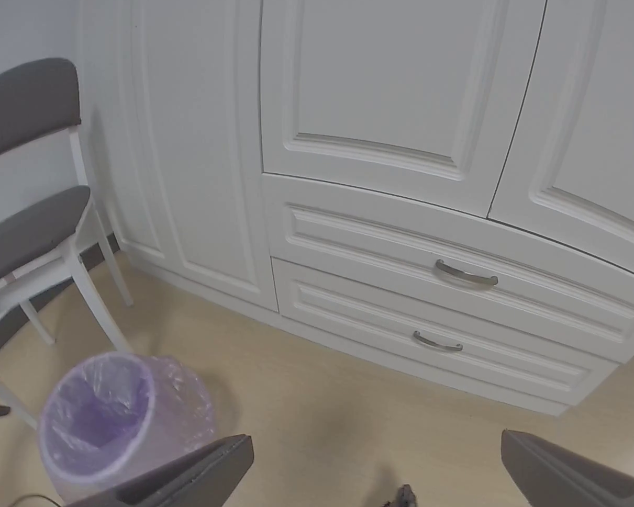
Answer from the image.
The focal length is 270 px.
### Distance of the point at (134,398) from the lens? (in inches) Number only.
14.6

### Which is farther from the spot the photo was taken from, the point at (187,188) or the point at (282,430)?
point at (187,188)

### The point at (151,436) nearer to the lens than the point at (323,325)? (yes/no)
Yes

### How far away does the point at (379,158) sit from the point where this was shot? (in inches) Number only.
15.9

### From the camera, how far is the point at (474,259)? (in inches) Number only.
15.2

